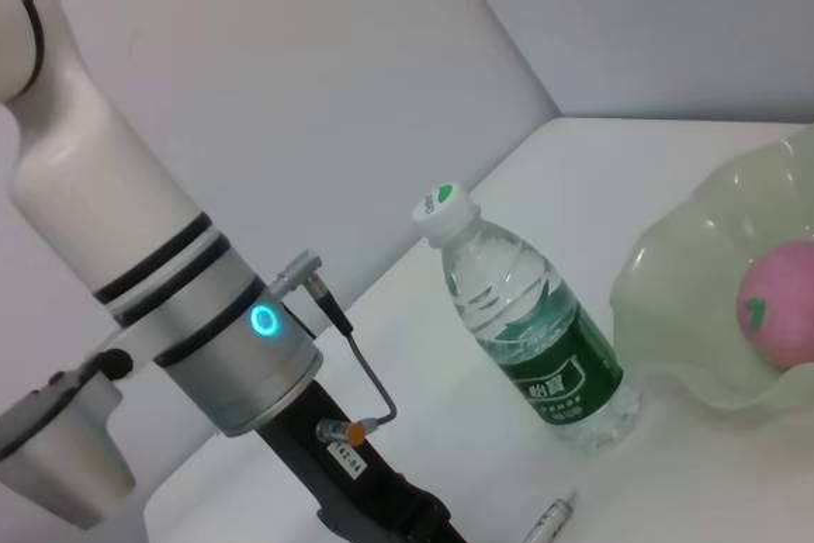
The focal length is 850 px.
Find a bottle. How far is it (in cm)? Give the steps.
Location: (533, 327)
Endpoints: (430, 193), (618, 438)
Apparent size = sqrt((618 - 430)^2 + (438 - 193)^2) = 309 px
Actual size ≈ 17.9 cm
Depth = focal length * actual size / apparent size = 850 * 17.9 / 309 = 49.2 cm
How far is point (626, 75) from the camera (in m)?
0.770
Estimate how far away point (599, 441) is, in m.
0.496
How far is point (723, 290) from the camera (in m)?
0.511
